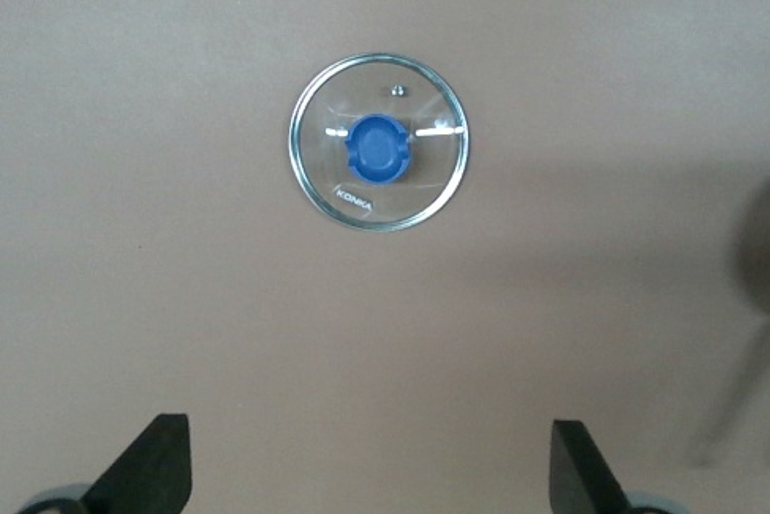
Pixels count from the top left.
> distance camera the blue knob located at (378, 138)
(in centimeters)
54.5 centimetres.
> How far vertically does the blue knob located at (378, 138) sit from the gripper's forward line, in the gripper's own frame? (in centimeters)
Up by 10.4 centimetres.
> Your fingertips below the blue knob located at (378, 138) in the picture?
Yes.
